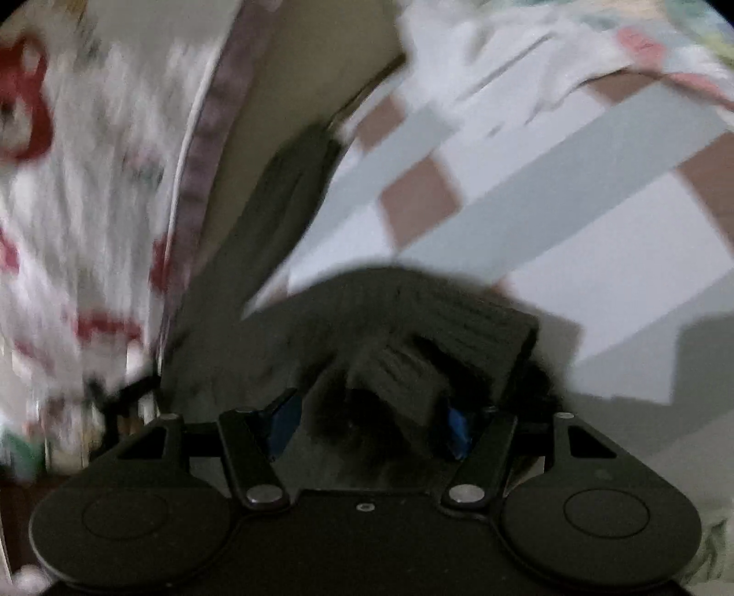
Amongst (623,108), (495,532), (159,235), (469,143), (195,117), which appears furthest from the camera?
(159,235)

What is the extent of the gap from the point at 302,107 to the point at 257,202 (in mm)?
143

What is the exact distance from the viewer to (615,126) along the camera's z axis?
0.482 ft

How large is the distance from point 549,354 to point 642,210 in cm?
10.0

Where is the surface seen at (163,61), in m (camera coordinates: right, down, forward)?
(-0.221, -0.278, 0.248)

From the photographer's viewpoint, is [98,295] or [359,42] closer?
[359,42]

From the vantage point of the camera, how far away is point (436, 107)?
0.257 meters

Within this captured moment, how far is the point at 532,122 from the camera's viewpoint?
0.191 metres

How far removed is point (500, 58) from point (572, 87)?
7.6cm

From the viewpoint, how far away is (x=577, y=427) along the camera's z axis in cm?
7.4

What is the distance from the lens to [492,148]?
211mm

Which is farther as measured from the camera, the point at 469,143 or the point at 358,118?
the point at 358,118

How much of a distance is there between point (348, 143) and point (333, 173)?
39mm

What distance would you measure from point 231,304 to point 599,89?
1.458ft

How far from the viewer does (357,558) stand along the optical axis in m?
0.042

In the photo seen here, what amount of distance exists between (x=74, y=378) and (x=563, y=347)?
119.2cm

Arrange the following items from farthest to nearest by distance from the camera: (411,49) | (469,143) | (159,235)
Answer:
(159,235)
(411,49)
(469,143)

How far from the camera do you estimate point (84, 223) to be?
1.309 ft

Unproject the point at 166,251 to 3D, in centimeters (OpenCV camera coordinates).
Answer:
(-33.6, -10.7, 50.4)

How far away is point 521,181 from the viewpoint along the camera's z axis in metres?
0.193

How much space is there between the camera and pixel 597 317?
15.0 centimetres

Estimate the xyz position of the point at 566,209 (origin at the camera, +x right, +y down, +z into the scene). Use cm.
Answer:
(12.0, -6.3, 17.1)

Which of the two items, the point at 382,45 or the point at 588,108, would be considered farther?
the point at 382,45
